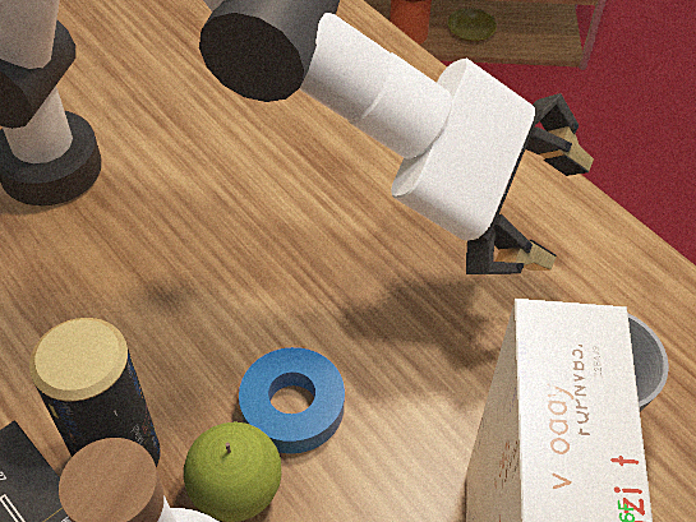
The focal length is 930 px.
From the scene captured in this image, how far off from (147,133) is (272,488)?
1.185ft

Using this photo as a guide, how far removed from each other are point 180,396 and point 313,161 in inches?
9.46

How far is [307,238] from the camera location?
2.408ft

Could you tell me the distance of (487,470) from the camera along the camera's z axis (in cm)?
51.1

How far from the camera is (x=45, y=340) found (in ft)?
1.697

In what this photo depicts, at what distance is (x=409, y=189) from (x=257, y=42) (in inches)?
5.08

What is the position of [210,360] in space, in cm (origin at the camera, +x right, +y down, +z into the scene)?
(-9.9, 7.1, 66.6)

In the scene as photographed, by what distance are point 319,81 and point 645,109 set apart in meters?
1.465

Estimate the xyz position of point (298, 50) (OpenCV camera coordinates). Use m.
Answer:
(-0.027, -0.115, 0.503)

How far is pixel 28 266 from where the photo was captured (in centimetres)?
71.3

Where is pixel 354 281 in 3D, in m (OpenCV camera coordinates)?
(0.005, 0.016, 0.709)

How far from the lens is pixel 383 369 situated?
663mm

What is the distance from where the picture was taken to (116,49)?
2.836 ft

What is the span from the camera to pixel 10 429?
54.3cm

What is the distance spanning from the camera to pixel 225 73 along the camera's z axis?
1.752 feet

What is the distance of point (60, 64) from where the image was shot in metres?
0.681
